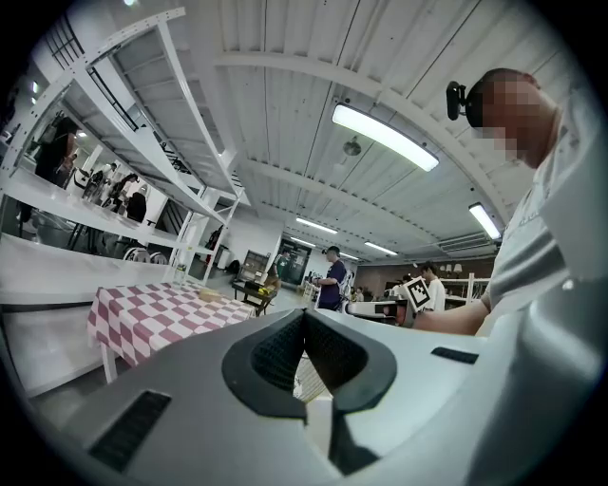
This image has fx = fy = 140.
farther from camera (the spot at (391, 242) vs the spot at (415, 142)):
The spot at (391, 242)
farther from lens, the spot at (232, 272) or the spot at (428, 257):
The spot at (232, 272)
the spot at (178, 229) depth:
13.6 ft
the spot at (391, 242) / the spot at (178, 229) distance:
24.3 ft
viewer distance to the spot at (266, 210):
16.2 ft
sensor-to-spot at (195, 298) distance:
2.5 ft
3D dist the spot at (428, 257) to the spot at (415, 142):
14.1 ft
